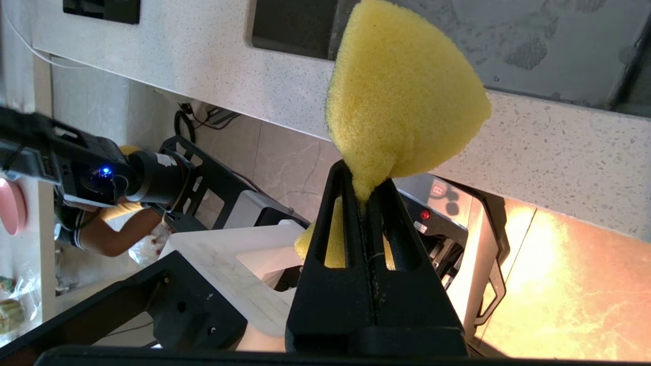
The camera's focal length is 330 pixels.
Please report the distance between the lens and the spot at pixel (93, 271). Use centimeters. 262.0 centimeters
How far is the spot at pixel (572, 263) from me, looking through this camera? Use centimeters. 103.5 centimeters
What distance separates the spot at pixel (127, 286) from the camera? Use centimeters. 23.7 centimeters
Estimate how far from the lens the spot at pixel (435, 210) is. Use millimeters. 999 millimeters
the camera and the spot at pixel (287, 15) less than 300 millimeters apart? No
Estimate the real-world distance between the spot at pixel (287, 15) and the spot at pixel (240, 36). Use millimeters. 91 millimeters
